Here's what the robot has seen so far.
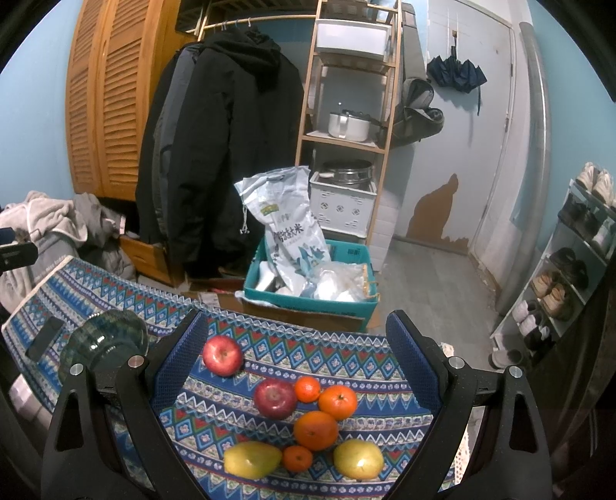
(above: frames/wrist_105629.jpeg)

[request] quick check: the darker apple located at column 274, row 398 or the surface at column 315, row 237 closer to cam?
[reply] darker apple located at column 274, row 398
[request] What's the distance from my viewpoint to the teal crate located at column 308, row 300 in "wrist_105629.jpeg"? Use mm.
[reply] 574
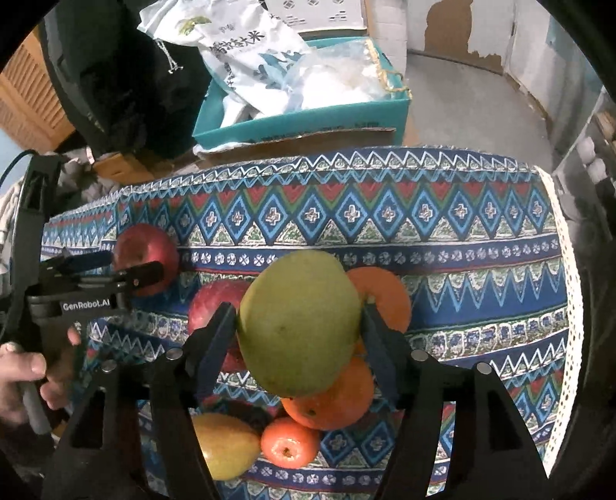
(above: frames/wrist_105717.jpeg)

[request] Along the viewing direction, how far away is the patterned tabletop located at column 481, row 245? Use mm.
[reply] 173
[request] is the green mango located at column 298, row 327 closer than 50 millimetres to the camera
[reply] No.
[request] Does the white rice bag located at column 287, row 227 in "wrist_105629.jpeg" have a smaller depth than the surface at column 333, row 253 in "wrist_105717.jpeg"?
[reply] No.
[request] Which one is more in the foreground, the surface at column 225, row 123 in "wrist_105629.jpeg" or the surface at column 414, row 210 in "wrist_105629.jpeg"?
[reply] surface at column 225, row 123 in "wrist_105629.jpeg"
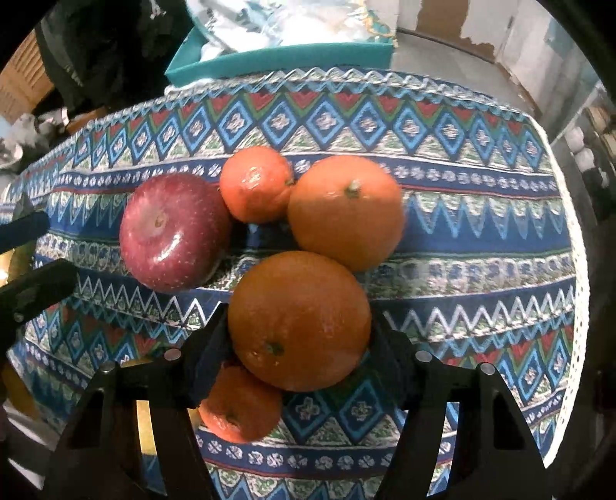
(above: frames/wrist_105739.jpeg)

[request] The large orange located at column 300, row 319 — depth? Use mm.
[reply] 81
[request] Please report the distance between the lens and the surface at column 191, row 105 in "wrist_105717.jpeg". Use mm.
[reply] 452
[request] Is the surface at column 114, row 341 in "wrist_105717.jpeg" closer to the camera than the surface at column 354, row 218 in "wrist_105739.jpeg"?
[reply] No.
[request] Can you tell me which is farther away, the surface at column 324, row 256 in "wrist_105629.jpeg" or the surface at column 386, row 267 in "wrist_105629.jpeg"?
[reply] surface at column 386, row 267 in "wrist_105629.jpeg"
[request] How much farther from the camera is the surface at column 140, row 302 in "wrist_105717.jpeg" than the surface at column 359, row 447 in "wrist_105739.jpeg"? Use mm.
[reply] 119
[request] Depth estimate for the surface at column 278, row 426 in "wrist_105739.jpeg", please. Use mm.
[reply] 118
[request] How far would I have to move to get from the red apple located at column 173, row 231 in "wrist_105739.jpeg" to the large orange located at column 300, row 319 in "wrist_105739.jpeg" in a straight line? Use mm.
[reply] 72
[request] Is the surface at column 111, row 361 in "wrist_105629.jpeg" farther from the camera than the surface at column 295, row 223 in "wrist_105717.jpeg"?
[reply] Yes.
